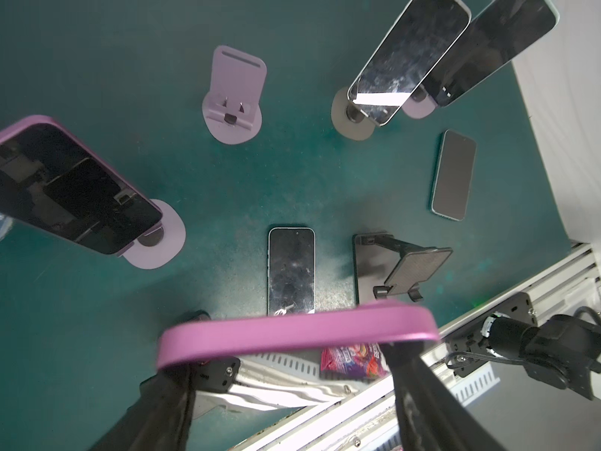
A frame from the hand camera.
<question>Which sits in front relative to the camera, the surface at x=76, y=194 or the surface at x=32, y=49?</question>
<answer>the surface at x=76, y=194</answer>
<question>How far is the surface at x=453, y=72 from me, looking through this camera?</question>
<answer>~37.3 cm</answer>
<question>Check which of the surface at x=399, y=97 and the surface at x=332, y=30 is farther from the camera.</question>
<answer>the surface at x=332, y=30</answer>
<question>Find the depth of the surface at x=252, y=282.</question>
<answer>~36.6 cm</answer>
